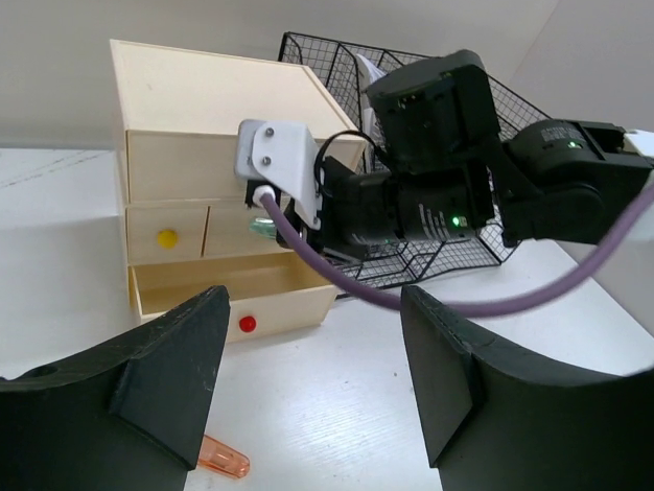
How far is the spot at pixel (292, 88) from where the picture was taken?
About 461 millimeters.
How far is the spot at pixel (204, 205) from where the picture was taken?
About 402 millimeters.
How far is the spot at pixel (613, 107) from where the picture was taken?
About 775 millimeters.
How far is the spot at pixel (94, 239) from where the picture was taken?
About 525 millimeters.
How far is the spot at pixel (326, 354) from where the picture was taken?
About 511 millimeters.
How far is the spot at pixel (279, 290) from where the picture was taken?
About 555 millimeters.
